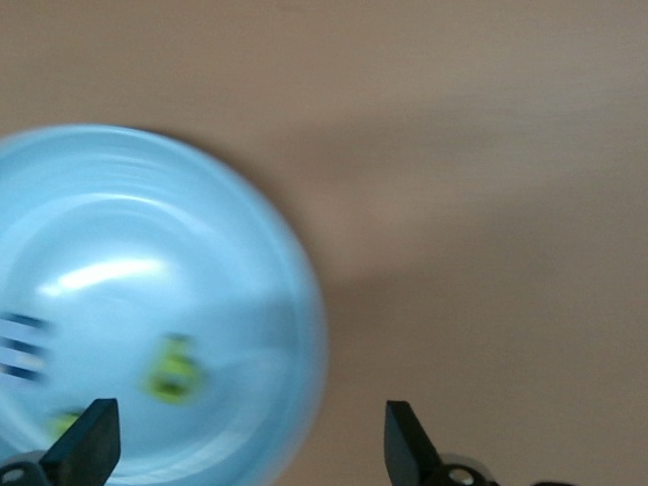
Operator: How should I move — left/right, up/down — so the gripper aims at the blue plate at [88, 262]? Roughly is fine.
Robot: Left: 9 centimetres; up: 5 centimetres.
Operator: Along the gripper's pointing direction, would the blue plate lie beyond a 11 centimetres advance?
Robot: Nope.
